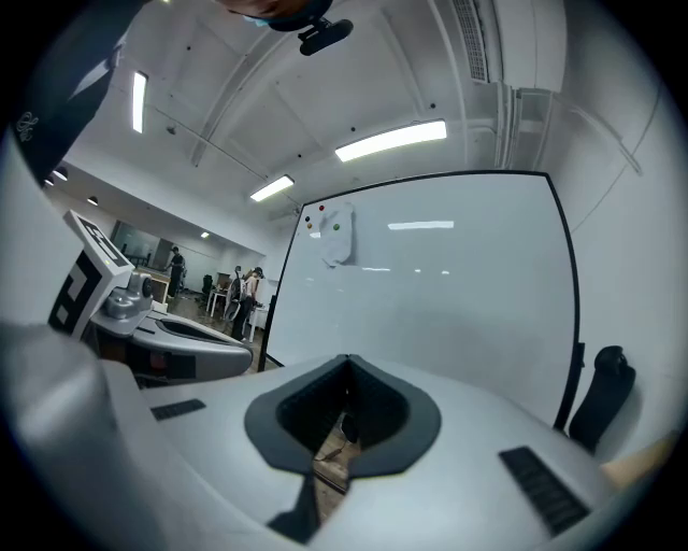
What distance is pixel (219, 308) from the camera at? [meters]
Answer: 3.939 meters
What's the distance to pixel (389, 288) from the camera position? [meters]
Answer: 0.523 meters
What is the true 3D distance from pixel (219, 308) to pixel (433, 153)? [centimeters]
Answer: 591.4 centimeters
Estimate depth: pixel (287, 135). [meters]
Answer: 1.942 meters
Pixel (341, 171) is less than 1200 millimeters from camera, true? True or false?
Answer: False
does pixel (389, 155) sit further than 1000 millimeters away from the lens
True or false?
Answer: True
